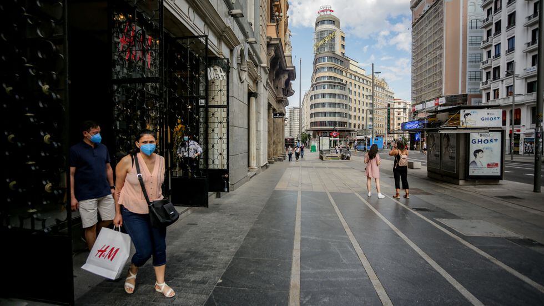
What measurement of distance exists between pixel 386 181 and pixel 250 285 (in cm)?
1140

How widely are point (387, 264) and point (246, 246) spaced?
2244 millimetres

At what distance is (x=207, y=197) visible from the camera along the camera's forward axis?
6.48 metres

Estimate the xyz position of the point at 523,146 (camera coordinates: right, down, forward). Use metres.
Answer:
(34.75, -0.92, 38.81)

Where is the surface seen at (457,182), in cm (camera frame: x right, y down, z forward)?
(793, 126, 1202)

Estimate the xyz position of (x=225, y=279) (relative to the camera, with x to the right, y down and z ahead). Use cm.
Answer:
(-60, 164, 362)

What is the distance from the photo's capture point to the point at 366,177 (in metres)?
14.5

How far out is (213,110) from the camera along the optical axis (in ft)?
33.0

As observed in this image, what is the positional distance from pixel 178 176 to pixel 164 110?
93.7 inches

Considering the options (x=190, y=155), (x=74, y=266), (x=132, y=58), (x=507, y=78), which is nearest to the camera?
(x=74, y=266)

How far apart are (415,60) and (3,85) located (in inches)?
3630

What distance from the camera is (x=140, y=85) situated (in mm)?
6027

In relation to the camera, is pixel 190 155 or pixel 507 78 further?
pixel 507 78

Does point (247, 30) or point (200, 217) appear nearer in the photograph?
point (200, 217)

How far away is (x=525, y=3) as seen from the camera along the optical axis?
3869 centimetres

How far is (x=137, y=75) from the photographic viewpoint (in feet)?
21.4

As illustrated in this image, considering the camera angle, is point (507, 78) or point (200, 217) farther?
point (507, 78)

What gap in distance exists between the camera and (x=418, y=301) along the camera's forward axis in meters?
3.13

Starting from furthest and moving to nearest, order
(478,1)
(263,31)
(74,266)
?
(478,1) → (263,31) → (74,266)

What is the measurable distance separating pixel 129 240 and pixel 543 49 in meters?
14.4

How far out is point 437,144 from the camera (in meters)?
13.4

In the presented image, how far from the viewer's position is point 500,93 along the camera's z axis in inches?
1714

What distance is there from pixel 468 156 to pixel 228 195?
1012 cm
